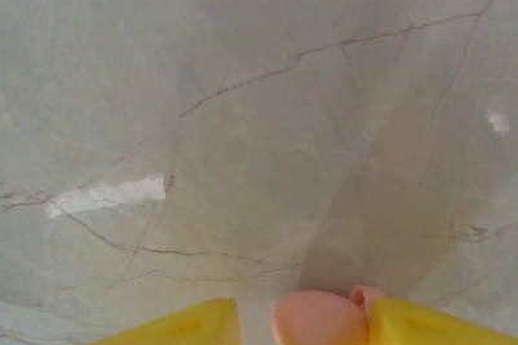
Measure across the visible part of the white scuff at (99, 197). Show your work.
Physical size: about 2.3 cm
Edges: (46, 206), (165, 186)
Apparent size = sqrt((165 - 46)^2 + (206 - 186)^2) = 121 px
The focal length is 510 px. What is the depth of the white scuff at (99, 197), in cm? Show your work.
Distance from the camera = focal length * physical size / apparent size = 510 * 2.3 / 121 = 9.7 cm
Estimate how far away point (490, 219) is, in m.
0.091
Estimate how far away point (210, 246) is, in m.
0.096
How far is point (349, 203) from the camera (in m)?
0.091
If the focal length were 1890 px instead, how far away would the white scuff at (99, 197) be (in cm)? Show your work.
Distance from the camera = focal length * physical size / apparent size = 1890 * 2.3 / 121 = 35.9 cm
